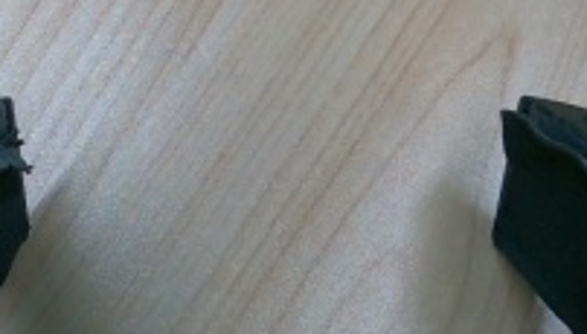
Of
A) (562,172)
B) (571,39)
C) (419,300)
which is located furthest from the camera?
(571,39)

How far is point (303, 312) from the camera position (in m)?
0.098

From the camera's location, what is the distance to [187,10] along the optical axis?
0.117 meters

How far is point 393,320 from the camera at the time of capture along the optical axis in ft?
0.324

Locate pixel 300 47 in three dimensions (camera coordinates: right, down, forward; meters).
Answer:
(0.001, -0.022, 0.117)

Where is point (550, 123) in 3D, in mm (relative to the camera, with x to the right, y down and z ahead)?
(32, -6, 84)

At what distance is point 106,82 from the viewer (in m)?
0.109

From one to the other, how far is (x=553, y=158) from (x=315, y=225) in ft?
0.123

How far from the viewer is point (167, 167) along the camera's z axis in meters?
0.104

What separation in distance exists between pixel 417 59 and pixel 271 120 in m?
0.030

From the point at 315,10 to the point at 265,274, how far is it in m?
0.052

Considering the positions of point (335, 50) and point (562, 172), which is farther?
point (335, 50)

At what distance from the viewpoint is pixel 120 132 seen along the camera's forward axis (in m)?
0.106

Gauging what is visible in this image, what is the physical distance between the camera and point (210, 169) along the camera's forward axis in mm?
105

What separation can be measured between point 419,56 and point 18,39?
0.074 metres

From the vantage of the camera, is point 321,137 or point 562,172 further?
point 321,137

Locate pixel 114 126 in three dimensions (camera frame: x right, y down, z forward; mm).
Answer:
(-31, -7, 106)

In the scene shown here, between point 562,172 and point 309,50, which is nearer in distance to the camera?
point 562,172

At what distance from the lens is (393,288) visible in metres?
0.101

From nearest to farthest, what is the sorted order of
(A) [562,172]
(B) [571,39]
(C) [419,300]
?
(A) [562,172] < (C) [419,300] < (B) [571,39]

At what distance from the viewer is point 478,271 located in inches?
4.08

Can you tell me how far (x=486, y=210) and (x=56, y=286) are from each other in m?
0.070

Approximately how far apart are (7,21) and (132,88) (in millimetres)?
28
